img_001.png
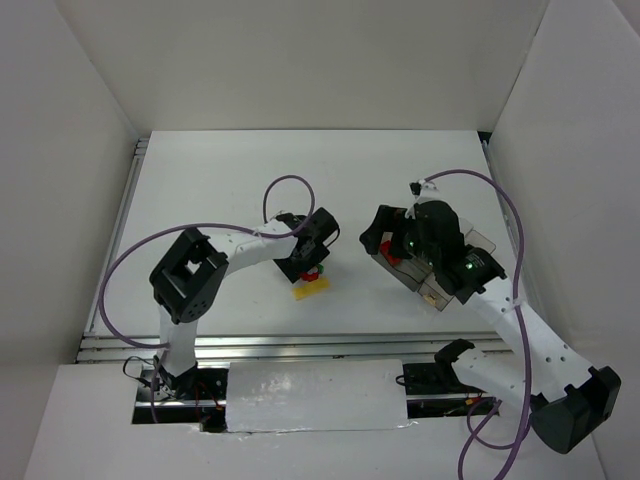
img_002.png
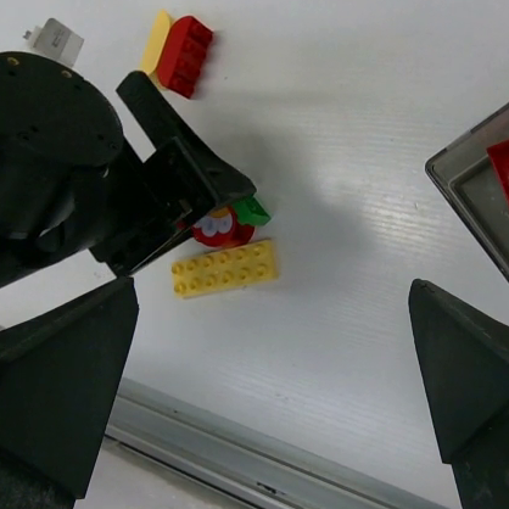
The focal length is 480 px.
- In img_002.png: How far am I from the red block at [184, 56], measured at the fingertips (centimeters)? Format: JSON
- {"value_cm": 31.4}
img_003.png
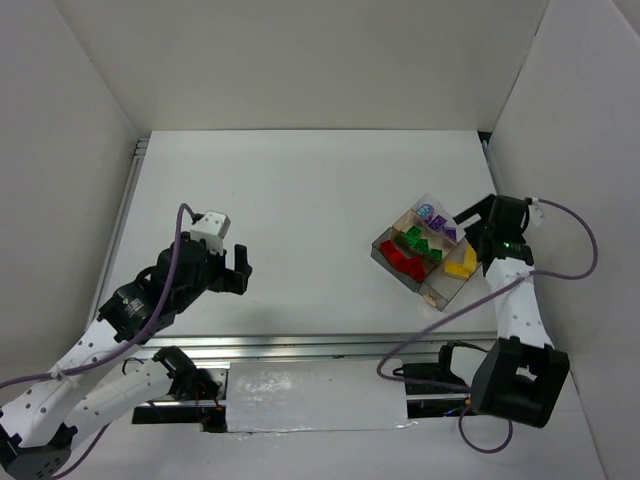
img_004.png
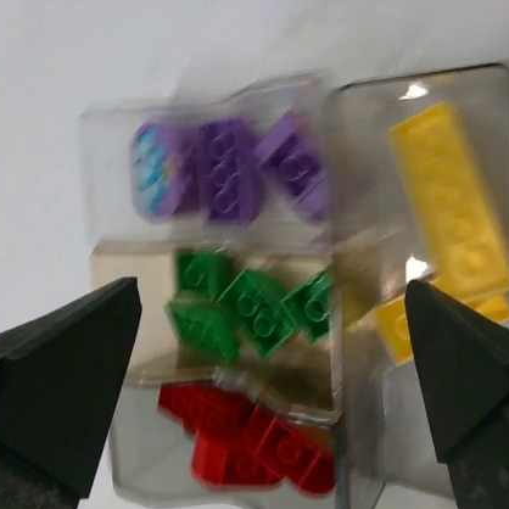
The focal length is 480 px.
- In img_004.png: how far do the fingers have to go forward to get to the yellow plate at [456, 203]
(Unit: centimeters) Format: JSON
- {"value_cm": 7.0}
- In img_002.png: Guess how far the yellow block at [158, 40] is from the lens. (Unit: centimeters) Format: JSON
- {"value_cm": 40.7}
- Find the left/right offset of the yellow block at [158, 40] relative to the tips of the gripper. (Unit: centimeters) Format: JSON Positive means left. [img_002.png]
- {"left_cm": 10.8}
